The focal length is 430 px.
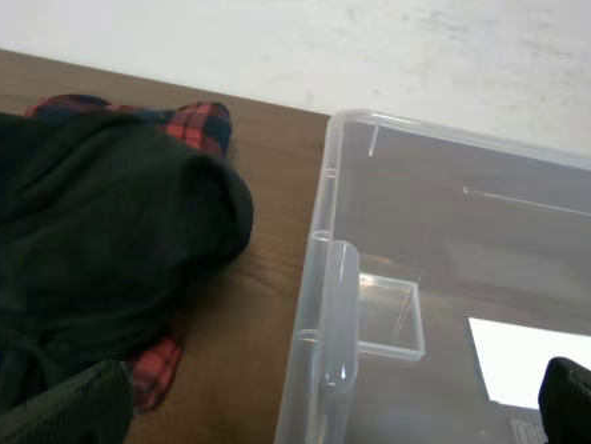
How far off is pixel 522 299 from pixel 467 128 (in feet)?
1.077

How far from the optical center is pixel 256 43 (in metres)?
0.583

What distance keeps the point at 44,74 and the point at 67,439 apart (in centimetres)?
63.6

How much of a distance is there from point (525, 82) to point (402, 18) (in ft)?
0.604

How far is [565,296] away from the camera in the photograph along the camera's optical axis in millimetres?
335

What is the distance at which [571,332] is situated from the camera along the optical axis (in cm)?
32.6

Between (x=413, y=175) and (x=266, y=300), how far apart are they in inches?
5.52

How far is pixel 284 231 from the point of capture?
39.3 cm

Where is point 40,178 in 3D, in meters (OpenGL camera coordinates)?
(-0.156, 0.027, -0.277)

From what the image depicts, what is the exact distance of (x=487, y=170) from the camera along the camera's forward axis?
0.290 meters

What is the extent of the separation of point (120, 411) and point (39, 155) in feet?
0.792

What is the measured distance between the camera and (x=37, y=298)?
0.225 meters

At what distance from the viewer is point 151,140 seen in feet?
0.980

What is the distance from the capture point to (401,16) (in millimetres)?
534

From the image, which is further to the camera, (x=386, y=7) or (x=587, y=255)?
(x=386, y=7)

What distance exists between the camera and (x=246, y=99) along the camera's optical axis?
0.624m

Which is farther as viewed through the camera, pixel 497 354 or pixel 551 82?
pixel 551 82

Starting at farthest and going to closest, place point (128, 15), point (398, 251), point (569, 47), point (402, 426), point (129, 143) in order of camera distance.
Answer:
point (128, 15)
point (569, 47)
point (398, 251)
point (129, 143)
point (402, 426)

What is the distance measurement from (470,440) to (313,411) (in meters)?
0.177

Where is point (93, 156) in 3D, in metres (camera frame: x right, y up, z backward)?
(-0.130, 0.042, -0.291)

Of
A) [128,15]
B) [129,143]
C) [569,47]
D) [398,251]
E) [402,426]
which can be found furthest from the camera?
[128,15]

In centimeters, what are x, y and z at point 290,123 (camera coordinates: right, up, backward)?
(-0.5, 13.1, -57.8)

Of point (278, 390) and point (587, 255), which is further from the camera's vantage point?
point (587, 255)
